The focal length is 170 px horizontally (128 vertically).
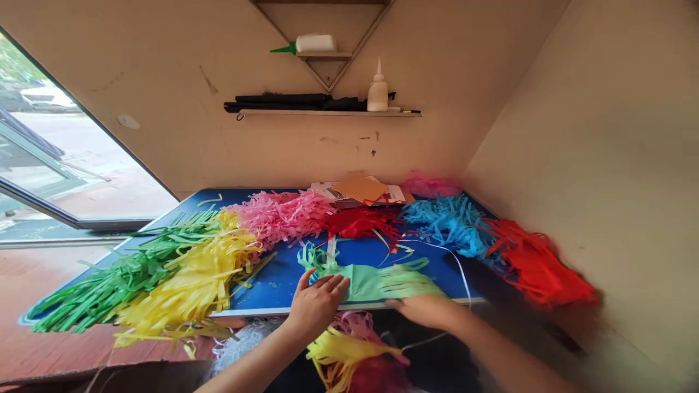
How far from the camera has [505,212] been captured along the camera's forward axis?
0.637m

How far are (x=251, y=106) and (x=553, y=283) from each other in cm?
96.5

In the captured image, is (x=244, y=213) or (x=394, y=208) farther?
(x=394, y=208)

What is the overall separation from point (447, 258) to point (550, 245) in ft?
0.897

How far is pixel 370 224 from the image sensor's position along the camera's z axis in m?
0.544

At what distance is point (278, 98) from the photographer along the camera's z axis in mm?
514

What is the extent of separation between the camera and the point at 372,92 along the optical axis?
0.478 metres

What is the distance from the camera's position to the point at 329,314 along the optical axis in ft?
0.961

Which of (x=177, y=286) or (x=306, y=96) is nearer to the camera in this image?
(x=177, y=286)

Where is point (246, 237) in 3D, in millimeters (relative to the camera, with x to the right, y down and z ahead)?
(-288, 147, 463)

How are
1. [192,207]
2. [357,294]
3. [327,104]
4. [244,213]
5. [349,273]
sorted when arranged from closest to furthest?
[357,294]
[349,273]
[327,104]
[244,213]
[192,207]

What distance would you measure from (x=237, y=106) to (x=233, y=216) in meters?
0.448

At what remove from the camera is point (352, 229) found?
20.63 inches

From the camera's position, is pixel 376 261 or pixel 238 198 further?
pixel 238 198

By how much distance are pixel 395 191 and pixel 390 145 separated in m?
0.247

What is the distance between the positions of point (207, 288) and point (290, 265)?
170 mm

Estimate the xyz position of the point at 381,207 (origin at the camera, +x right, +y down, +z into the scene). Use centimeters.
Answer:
(10.0, 5.3, 62.8)

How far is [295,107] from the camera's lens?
528 mm

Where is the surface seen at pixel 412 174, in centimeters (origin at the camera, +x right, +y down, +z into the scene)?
(25.4, -12.6, 75.1)

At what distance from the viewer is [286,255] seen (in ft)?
1.543

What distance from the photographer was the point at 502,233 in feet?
1.645

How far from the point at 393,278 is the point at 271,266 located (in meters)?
0.306

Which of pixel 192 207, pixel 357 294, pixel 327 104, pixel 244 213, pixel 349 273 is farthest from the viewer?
pixel 192 207
